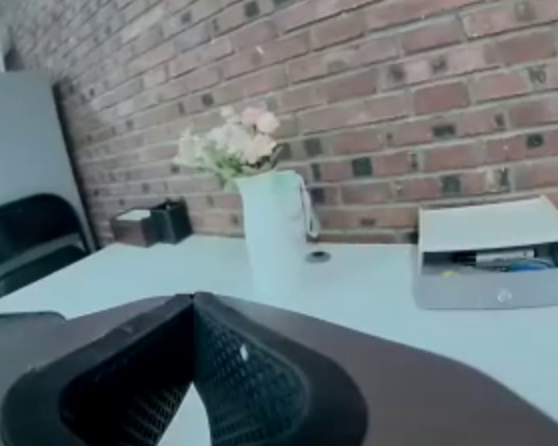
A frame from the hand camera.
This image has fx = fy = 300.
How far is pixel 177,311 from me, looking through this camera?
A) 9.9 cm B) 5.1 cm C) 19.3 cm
A)
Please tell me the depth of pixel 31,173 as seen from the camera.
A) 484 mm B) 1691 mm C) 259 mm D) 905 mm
D)
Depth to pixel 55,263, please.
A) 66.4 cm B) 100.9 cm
B)
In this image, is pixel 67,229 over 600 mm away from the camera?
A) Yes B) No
A)
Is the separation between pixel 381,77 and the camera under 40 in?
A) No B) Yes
B)
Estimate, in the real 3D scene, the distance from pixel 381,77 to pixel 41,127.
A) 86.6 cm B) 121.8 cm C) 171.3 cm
B)
